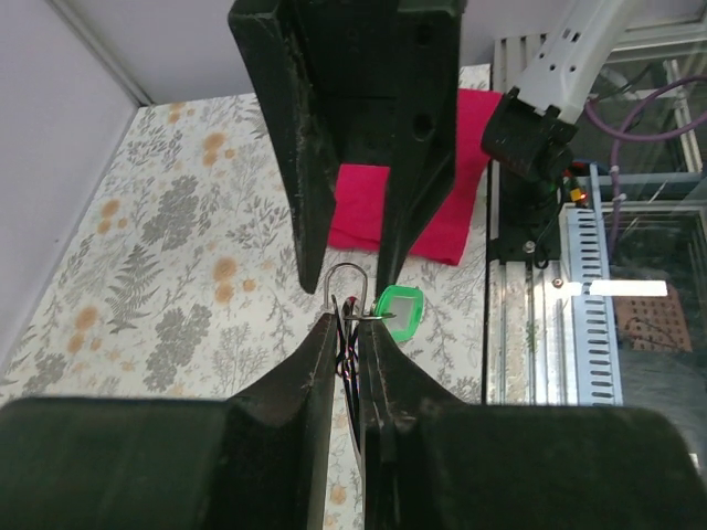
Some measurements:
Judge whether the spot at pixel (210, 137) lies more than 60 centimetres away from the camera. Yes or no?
Yes.
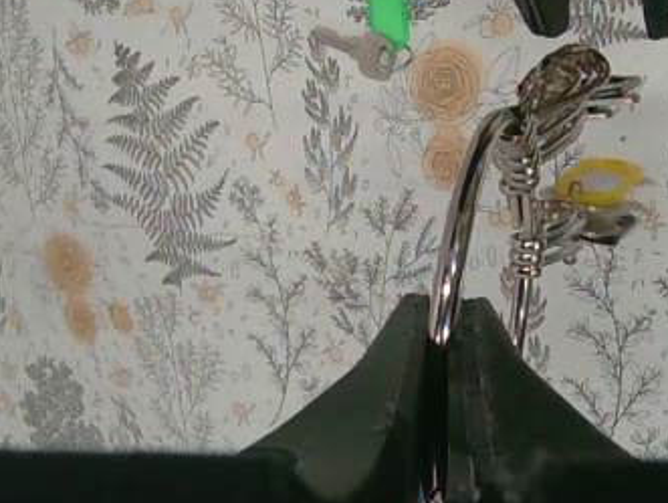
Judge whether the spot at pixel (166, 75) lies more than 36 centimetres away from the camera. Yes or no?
Yes.
